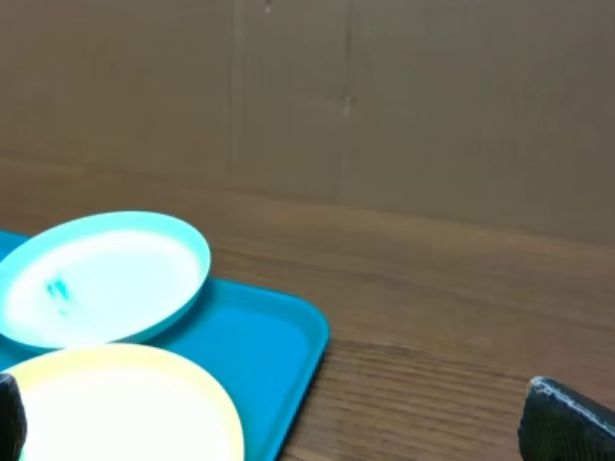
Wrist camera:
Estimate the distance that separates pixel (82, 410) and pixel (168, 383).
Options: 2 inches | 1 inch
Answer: 2 inches
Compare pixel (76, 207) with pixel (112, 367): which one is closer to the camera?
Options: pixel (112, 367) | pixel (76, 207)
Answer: pixel (112, 367)
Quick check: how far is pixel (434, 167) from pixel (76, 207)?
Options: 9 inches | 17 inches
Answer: 17 inches
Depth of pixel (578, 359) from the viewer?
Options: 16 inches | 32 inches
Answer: 16 inches
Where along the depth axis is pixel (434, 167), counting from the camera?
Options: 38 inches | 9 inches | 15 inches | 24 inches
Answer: 24 inches
